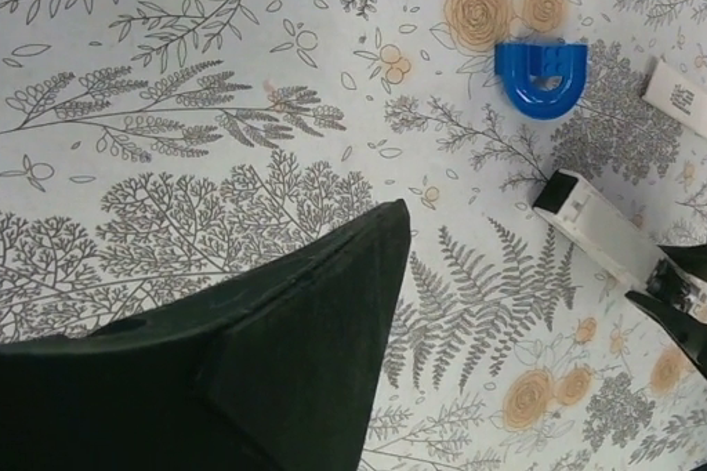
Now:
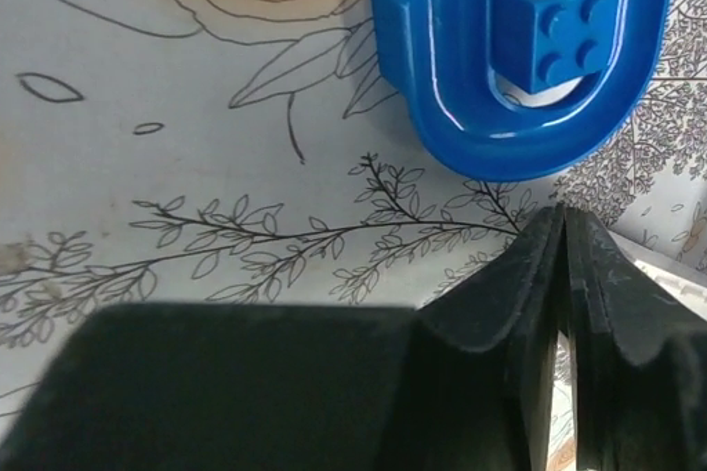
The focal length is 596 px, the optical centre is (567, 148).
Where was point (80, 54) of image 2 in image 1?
[432, 48]
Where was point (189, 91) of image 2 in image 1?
[449, 65]
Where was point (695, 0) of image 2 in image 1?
[608, 78]
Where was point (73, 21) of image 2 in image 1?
[433, 39]
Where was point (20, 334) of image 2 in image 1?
[396, 128]
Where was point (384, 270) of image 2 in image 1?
[487, 159]
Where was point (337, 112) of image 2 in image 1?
[481, 84]
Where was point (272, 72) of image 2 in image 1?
[468, 65]
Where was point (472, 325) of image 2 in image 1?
on the gripper
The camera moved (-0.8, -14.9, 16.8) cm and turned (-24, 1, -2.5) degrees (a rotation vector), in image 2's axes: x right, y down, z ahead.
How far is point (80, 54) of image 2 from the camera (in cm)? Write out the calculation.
Match in image 1: (432, 48)
Lens distortion: too large to triangulate
Estimated depth ≈ 6.7 cm
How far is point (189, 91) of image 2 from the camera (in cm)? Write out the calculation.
Match in image 1: (449, 65)
Lens distortion: small
Without the rotation = (449, 65) rotated by (24, -1, 2.5) degrees = (428, -231)
Disparity in y = -231 - 91 = -322 px
Pixels from centre = -231 - 148 = -379 px
Depth = (focal length * move down - pixels from centre * move ahead) / disparity = (596 * (-14.9) - (-379) * 16.8) / (-322) = (-8880.4 - (-6367.2)) / (-322) = -2513.2 / (-322) = 7.8 cm
